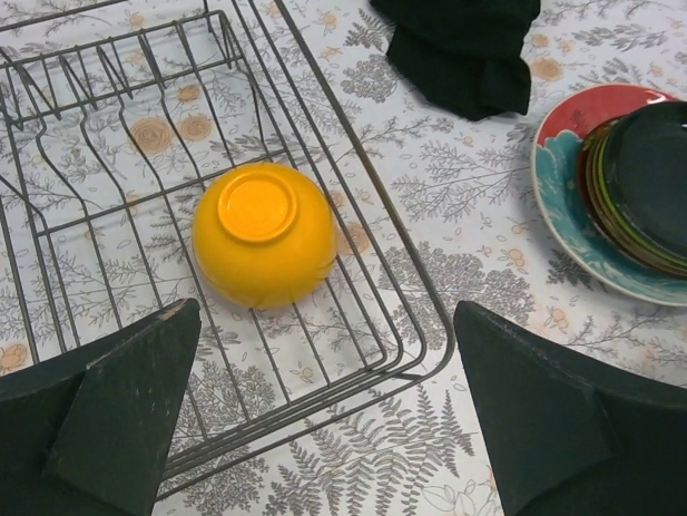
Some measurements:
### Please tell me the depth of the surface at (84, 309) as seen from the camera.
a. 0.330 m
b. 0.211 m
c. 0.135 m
a

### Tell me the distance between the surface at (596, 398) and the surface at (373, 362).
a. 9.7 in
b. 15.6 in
a

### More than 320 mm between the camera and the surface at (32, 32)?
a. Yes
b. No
a

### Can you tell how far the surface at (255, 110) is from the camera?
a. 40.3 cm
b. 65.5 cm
a

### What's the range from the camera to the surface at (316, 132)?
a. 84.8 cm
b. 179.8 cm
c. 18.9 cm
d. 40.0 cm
d

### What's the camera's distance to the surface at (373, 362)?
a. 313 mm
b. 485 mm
a

